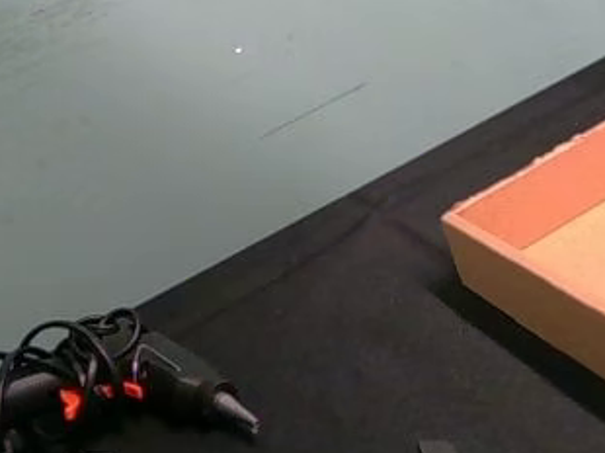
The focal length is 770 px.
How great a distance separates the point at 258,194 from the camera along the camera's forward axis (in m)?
0.779

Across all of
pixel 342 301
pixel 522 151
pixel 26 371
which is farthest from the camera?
pixel 522 151

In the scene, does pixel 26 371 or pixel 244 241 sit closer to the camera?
pixel 26 371

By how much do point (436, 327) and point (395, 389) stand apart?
4.1 cm

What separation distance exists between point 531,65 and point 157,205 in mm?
433

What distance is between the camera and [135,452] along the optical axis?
1.147 ft

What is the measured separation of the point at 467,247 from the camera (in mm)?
346

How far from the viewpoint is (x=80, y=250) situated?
729mm

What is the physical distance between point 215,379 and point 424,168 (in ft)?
0.672

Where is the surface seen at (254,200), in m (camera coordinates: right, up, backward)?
(-0.049, 0.027, -0.780)

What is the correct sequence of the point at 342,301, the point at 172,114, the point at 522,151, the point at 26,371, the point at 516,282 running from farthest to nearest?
1. the point at 172,114
2. the point at 522,151
3. the point at 342,301
4. the point at 26,371
5. the point at 516,282

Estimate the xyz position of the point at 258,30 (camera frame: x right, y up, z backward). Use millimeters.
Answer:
(-42, 185, -715)

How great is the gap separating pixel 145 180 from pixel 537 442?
1.673ft

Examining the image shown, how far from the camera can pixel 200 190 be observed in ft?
2.471

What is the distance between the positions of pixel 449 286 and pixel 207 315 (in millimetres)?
132

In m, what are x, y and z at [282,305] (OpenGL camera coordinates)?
(-0.012, -0.041, -0.412)

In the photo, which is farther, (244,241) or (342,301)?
(244,241)

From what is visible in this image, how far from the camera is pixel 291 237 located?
1.534 ft

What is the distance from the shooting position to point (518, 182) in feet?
1.186

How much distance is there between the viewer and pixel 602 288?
34.4 cm

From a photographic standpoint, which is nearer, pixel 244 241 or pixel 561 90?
pixel 561 90

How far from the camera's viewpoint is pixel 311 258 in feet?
1.443

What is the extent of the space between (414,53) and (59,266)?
41.3 cm
